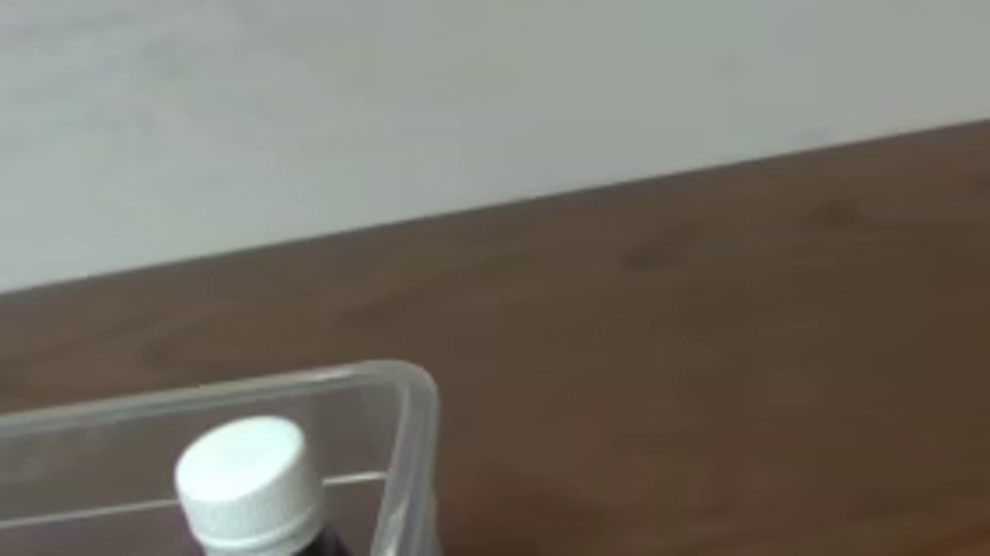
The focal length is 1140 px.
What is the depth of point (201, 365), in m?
0.529
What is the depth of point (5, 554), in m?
0.330
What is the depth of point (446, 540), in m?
0.389
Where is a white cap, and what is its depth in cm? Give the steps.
Pixel: (250, 491)
Edge pixels: (188, 514), (314, 472)
Size in the image = √((314 − 188)² + (514 − 472)²) = 133 px
Real size ≈ 2.7 cm
Distance from the camera = focal length × real size / size in the image = 1140 × 2.7 / 133 = 23.1 cm
